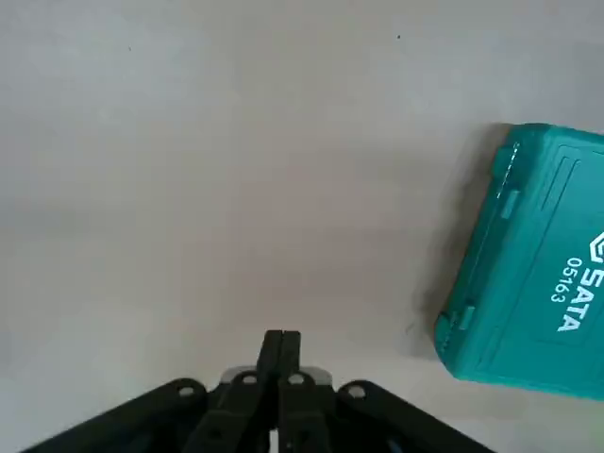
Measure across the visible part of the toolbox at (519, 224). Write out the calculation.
True span ≈ 35.1 cm
Opposite edges: (519, 125), (519, 386)
Apparent span = 386 - 125 = 261 px
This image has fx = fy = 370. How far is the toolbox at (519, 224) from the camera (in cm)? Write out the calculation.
Distance = focal length · true span / apparent span = 370 · 35.1 / 261 = 49.8 cm
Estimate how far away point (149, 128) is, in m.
0.425
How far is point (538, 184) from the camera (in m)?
0.421
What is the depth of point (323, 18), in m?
0.405
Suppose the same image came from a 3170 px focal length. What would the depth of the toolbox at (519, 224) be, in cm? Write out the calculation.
Distance = focal length · true span / apparent span = 3170 · 35.1 / 261 = 426.3 cm
